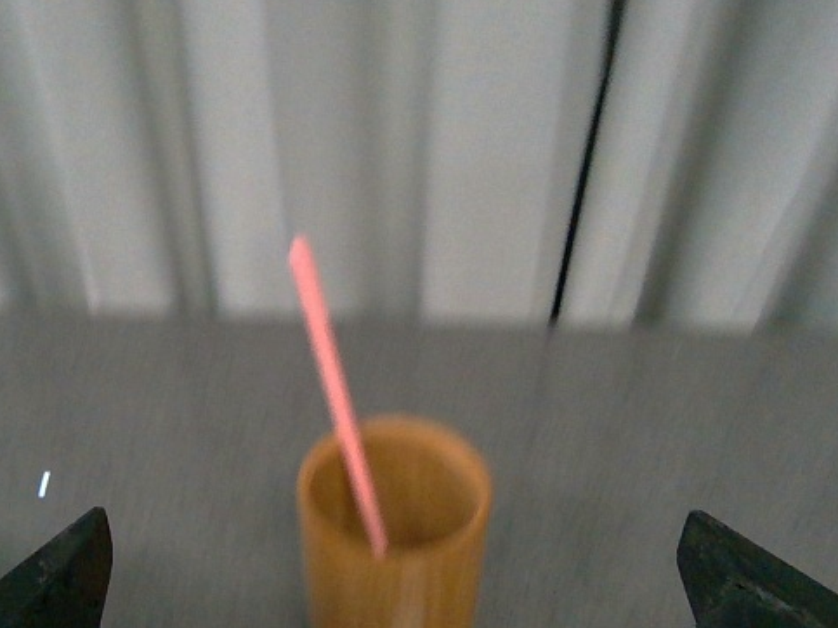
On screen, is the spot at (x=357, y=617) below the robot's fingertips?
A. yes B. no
A
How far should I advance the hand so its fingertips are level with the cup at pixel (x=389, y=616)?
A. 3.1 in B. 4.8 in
B
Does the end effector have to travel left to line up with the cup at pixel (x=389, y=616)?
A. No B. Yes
A
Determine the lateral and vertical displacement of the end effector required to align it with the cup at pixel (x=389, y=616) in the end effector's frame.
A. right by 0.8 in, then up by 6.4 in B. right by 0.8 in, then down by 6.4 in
B
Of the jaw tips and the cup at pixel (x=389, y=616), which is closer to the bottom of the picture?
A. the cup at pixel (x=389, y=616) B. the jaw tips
A
